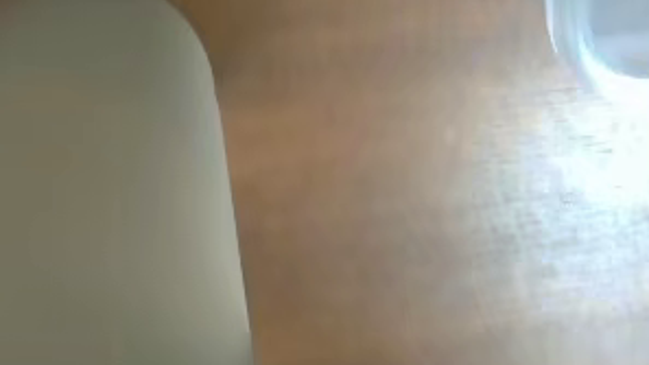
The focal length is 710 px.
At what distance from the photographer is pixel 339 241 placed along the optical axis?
27.2 cm

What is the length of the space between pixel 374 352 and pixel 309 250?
0.06 meters

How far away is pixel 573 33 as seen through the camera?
133 mm

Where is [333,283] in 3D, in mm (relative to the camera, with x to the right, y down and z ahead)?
(3, 39, 282)

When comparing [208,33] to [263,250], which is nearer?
[208,33]

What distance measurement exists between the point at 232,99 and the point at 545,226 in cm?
13.5

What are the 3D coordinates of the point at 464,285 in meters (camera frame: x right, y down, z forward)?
(0.056, 0.042, 0.295)

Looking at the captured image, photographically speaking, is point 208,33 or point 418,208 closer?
point 208,33

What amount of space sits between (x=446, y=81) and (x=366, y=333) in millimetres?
113

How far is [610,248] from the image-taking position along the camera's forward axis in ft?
0.98

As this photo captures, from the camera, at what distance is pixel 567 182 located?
0.911 feet

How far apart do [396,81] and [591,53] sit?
4.40 inches

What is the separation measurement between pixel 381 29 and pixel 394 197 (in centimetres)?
6.6

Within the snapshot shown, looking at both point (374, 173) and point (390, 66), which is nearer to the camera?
point (390, 66)

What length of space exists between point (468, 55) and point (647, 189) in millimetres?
100

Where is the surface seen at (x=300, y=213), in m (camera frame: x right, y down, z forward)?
(-0.009, 0.011, 0.262)

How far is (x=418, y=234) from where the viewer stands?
0.28 meters

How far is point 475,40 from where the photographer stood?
0.24m

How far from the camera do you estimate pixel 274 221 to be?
0.860ft

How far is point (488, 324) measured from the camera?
30.8 cm

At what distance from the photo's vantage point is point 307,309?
0.29 metres
